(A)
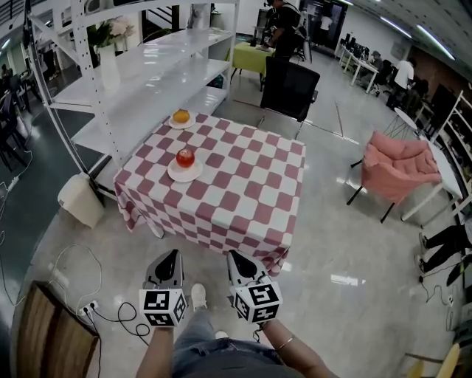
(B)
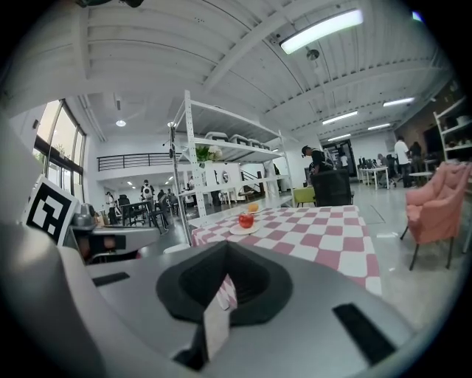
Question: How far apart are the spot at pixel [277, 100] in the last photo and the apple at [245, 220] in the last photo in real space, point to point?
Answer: 10.1ft

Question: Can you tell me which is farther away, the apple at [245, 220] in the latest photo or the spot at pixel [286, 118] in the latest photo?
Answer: the spot at pixel [286, 118] in the latest photo

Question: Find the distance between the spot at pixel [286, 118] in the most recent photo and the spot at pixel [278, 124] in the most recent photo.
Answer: 1.4ft

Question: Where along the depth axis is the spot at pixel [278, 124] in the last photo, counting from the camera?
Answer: 11.4ft

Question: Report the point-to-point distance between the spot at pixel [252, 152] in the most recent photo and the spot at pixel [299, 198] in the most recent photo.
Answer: 5.5ft

